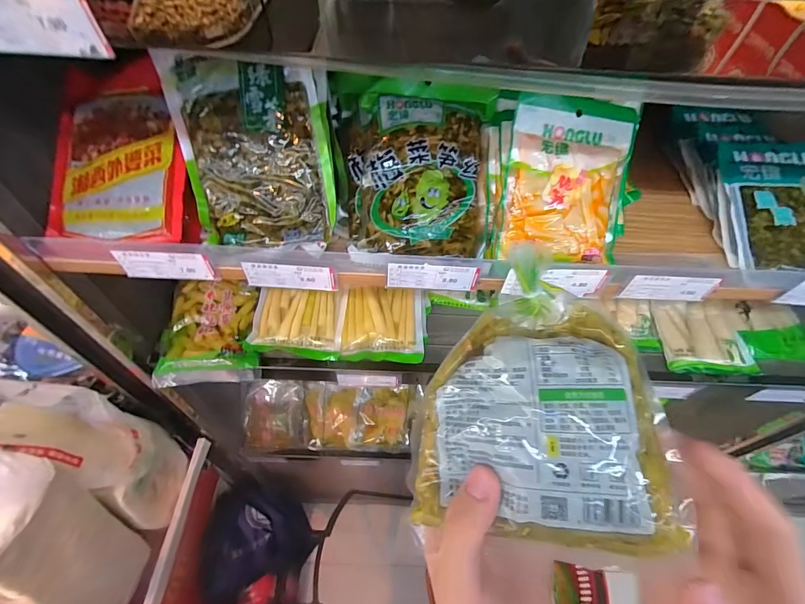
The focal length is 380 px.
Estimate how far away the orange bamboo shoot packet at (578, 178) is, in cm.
39.2
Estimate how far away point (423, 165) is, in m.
0.393
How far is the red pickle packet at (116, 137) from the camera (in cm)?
40.7
